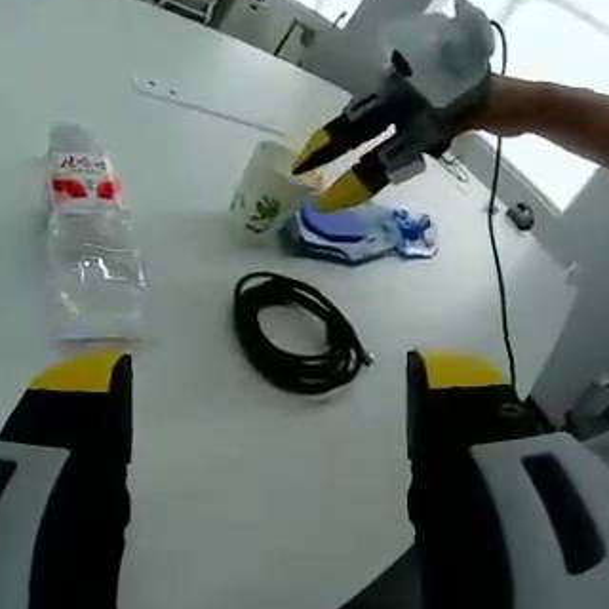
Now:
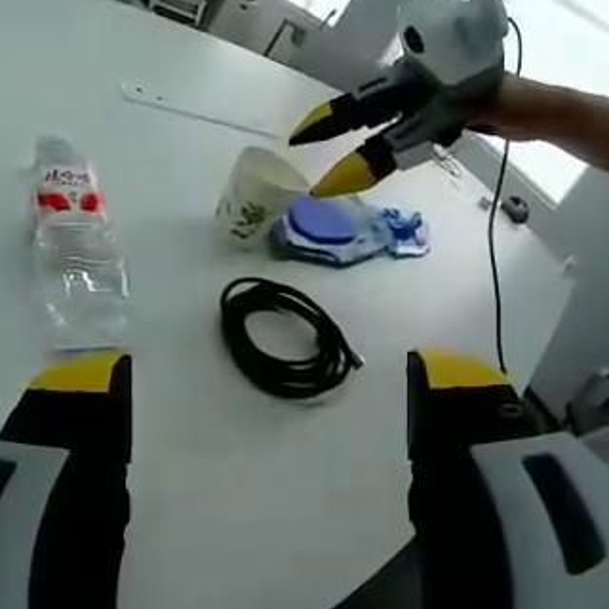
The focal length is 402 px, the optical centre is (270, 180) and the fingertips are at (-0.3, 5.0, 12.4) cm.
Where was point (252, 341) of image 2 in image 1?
[264, 336]
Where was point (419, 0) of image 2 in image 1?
[416, 17]
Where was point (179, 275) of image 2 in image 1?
[194, 266]
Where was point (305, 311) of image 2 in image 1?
[317, 307]
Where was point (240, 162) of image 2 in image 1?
[255, 157]
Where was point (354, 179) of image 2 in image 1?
[351, 196]
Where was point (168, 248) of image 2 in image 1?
[182, 241]
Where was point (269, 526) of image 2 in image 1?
[276, 523]
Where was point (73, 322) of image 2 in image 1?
[87, 311]
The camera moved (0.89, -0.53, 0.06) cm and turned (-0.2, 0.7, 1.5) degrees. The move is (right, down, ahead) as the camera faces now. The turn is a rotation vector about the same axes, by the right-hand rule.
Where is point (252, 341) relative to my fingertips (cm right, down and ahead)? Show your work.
Match in image 1: (264, 336)
Lens distortion: too large to triangulate
Depth ≈ 27.9 cm
Right of the camera ≈ -1.3 cm
Down from the camera ≈ 11.9 cm
Offset = (right, down, depth) - fingertips = (-1.3, 11.9, 27.9) - (-0.3, 5.0, 12.4) = (-1.0, 6.9, 15.5) cm
Is that point where the fingertips would close? no
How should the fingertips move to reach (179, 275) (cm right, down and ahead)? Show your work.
Match in image 1: (194, 266)
Lens distortion: too large to triangulate
Depth ≈ 31.0 cm
Right of the camera ≈ -7.2 cm
Down from the camera ≈ 7.5 cm
Offset = (right, down, depth) - fingertips = (-7.2, 7.5, 31.0) - (-0.3, 5.0, 12.4) = (-6.9, 2.5, 18.6) cm
Is that point where the fingertips would close? no
